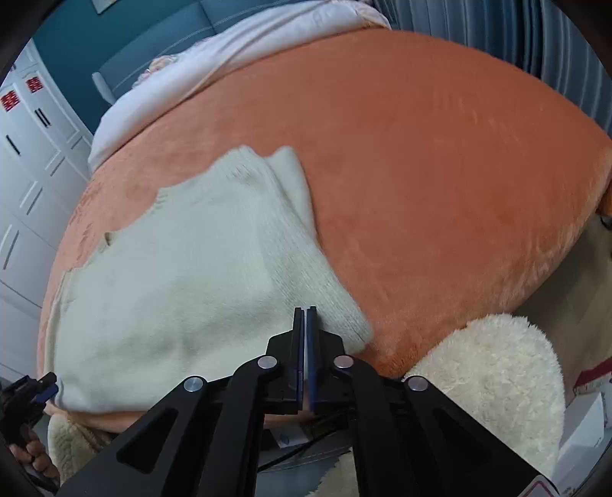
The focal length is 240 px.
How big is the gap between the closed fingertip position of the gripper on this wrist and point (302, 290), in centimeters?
2.0

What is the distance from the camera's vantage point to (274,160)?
0.214m

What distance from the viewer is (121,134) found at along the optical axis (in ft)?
2.211

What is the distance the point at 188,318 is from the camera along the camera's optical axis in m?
0.135

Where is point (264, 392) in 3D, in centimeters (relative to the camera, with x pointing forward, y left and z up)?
(6.4, 1.4, -4.3)

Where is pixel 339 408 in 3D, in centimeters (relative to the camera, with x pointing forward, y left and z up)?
(6.3, -1.0, -4.8)

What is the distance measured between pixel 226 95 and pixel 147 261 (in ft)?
1.669

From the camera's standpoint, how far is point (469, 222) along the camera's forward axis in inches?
5.45

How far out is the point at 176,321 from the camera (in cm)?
13.6

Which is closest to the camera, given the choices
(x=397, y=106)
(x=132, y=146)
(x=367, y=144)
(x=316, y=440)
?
(x=316, y=440)

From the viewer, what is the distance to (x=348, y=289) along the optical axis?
0.464 ft

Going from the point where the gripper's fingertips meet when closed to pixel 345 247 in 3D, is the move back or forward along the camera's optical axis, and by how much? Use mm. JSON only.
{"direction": "forward", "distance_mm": 28}

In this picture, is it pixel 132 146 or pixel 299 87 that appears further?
pixel 132 146

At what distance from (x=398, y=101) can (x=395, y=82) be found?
0.086 metres

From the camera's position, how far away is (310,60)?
0.474 metres

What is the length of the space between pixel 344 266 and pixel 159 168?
387mm

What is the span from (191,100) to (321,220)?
2.650ft

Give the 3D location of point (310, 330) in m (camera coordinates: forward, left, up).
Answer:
(0.095, -0.001, -0.031)

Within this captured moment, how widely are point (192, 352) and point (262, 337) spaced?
0.051 m

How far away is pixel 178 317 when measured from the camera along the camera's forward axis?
0.138 metres

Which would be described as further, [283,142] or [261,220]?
[283,142]

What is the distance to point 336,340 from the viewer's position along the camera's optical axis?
3.62 inches

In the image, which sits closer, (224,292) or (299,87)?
(224,292)

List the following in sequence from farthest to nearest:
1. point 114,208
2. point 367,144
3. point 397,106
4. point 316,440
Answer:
point 114,208 > point 397,106 > point 367,144 > point 316,440

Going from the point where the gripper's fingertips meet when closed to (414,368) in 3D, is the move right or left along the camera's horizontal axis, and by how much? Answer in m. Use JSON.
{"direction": "right", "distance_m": 0.055}

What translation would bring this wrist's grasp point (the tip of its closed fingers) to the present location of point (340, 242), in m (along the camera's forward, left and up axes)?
(0.031, -0.022, 0.046)

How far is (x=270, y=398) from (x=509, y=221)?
0.189 meters
